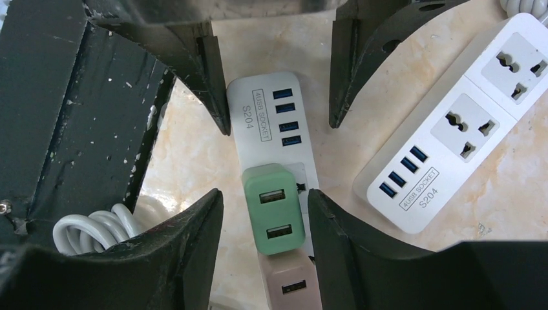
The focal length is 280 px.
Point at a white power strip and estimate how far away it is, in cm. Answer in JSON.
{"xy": [492, 85], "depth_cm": 17.9}
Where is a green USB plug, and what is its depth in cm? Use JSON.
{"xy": [269, 181], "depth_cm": 13.4}
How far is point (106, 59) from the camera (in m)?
0.20
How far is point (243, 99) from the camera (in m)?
0.18
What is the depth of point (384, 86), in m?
0.21
